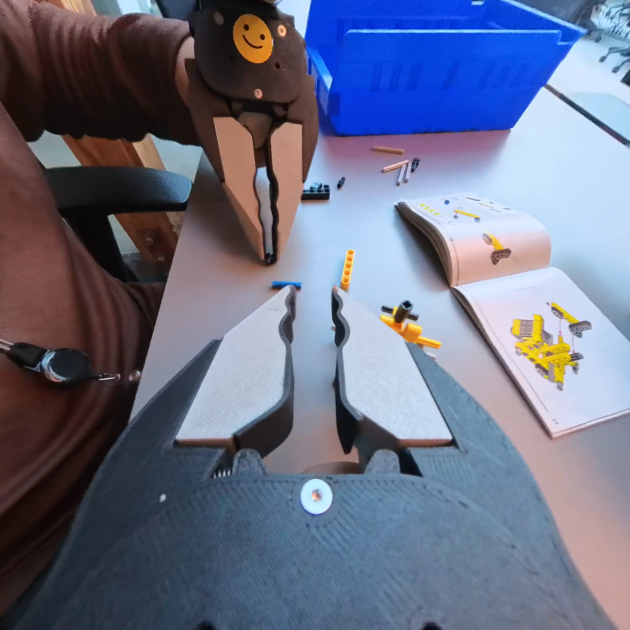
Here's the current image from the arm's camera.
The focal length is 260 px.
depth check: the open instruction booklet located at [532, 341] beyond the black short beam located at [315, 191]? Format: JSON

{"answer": false}

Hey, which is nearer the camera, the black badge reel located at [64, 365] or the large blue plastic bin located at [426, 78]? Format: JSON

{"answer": "black badge reel"}

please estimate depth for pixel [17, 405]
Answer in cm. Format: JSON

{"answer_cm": 19.0}

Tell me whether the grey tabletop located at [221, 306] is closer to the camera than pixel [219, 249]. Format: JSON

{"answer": true}

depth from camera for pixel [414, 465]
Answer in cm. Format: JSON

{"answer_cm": 5.9}

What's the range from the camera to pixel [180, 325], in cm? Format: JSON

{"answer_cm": 19.6}

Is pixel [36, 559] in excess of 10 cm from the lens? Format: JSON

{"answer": true}

